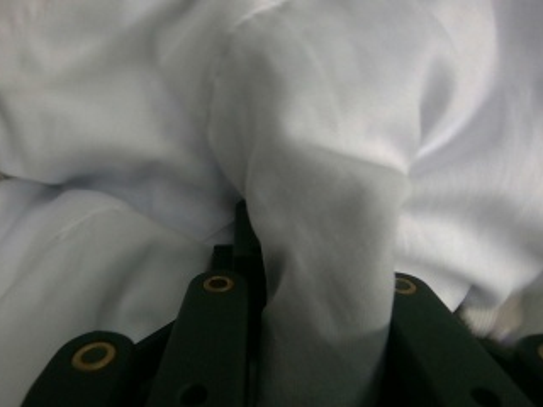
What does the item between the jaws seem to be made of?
It seems to be made of soft woven fabric.

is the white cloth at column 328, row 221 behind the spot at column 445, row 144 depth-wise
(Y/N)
N

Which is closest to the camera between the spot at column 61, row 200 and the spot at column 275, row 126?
the spot at column 275, row 126

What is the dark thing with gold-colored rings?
The gripper's jaws

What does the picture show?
A dark gripper with brass-colored rings at its joints is holding a fold of crumpled white cloth.

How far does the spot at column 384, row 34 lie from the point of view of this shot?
97 millimetres

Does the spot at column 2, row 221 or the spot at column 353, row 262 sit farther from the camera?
the spot at column 2, row 221

